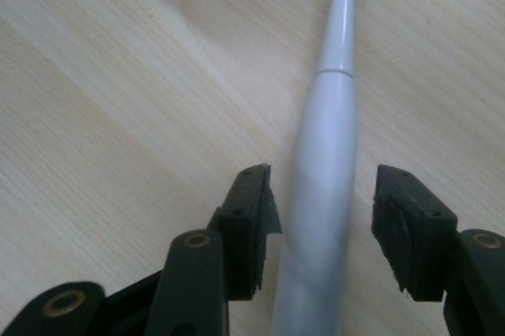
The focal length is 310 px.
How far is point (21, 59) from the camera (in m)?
0.143
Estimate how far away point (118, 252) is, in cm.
13.4
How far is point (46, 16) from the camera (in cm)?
14.5
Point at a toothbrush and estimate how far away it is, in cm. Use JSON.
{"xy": [307, 304], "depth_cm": 11.4}
